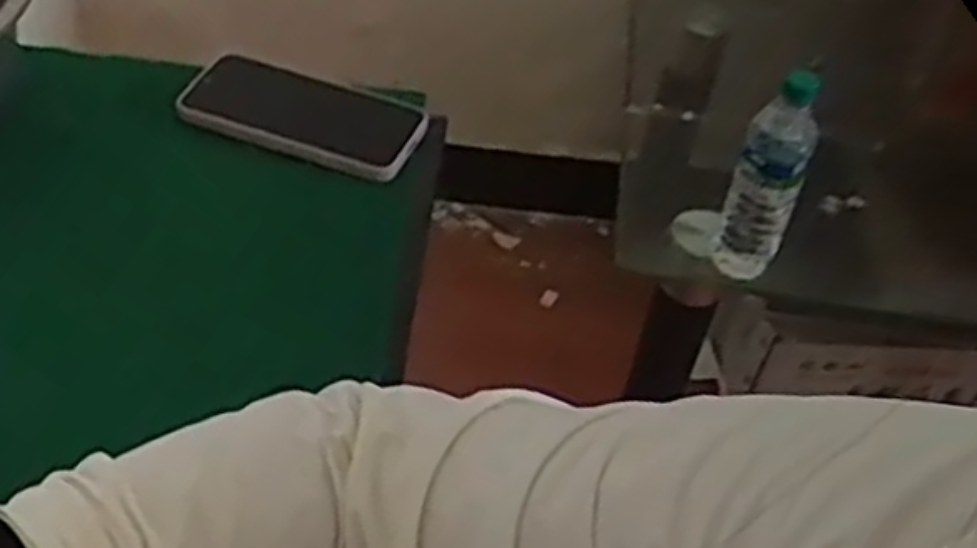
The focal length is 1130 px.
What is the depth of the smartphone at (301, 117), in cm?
76.0
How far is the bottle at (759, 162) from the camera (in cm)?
110.5
